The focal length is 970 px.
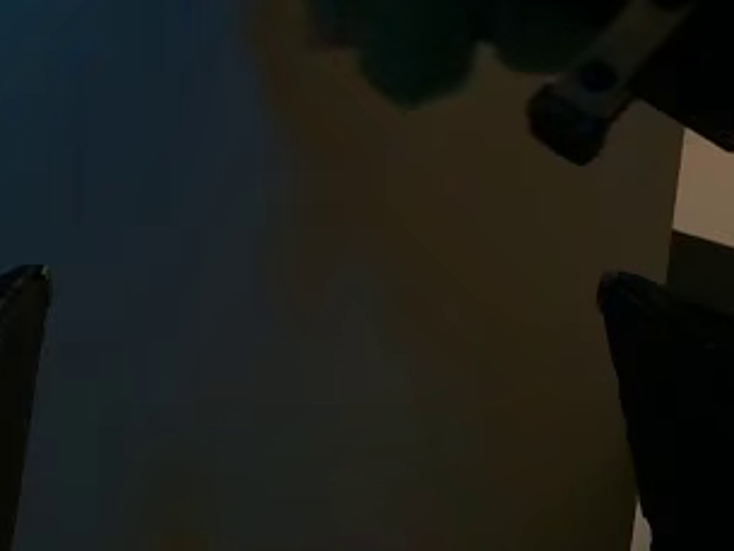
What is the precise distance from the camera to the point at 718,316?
0.10 metres

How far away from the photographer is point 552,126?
0.16 meters

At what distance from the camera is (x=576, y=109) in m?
0.15

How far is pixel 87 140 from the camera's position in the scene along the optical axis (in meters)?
0.27

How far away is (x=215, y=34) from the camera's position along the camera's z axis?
280 millimetres

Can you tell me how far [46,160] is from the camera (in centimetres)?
25.9

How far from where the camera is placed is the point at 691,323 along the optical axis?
96 mm

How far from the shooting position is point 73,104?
0.849ft

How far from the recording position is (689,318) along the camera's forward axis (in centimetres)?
9.7
